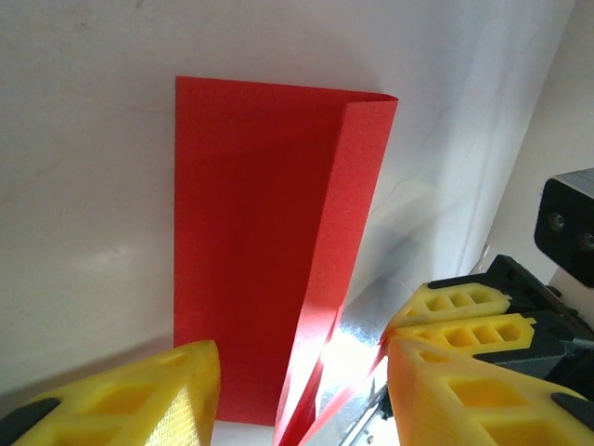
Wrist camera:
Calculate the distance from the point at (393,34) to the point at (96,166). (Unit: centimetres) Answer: I'd say 12.0 centimetres.
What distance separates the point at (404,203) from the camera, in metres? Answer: The point at (404,203) sits about 0.219 metres away.
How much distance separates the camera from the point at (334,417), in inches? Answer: It's 10.6 inches away.
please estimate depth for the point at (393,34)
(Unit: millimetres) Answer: The camera is 140 millimetres from the point at (393,34).
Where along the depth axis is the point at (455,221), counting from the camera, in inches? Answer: I'd estimate 14.1 inches.
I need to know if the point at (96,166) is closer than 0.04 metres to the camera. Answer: no
